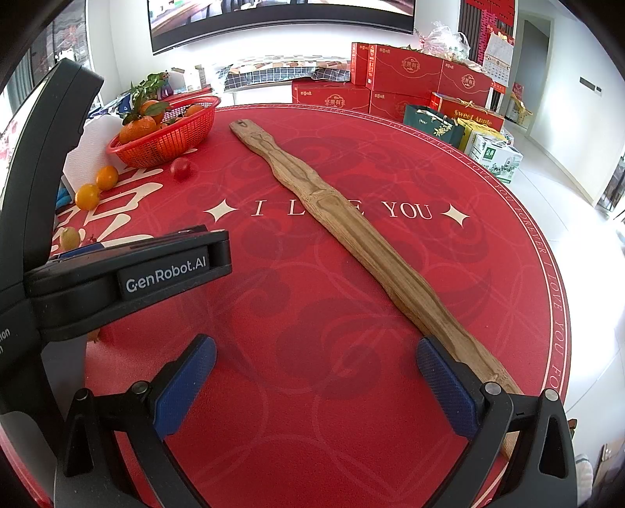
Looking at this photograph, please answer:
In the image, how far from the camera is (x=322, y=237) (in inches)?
6.14

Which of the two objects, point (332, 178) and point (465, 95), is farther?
point (465, 95)

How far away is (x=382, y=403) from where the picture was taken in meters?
0.096

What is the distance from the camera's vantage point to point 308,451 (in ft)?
0.271

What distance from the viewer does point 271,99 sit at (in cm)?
119.9

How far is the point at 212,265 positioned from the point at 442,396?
11.2cm

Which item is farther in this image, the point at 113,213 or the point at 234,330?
the point at 113,213

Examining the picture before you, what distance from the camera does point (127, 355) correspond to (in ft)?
0.342

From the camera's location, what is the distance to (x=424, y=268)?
141mm

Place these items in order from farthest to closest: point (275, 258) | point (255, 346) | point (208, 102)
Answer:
point (208, 102) > point (275, 258) > point (255, 346)

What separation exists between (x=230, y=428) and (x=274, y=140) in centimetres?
27.3

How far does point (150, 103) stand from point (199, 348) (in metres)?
0.320

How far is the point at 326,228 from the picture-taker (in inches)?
6.20

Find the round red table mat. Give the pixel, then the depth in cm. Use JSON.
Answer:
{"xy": [313, 391], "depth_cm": 10.0}

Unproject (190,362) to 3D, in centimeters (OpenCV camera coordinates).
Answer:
(-5.0, 3.8, 8.3)

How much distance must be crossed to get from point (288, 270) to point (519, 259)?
184 mm

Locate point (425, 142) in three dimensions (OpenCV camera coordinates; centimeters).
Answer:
(14.6, -16.6, 26.4)

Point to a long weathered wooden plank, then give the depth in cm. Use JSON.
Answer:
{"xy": [352, 242], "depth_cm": 14.3}

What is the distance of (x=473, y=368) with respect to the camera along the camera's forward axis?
93 millimetres
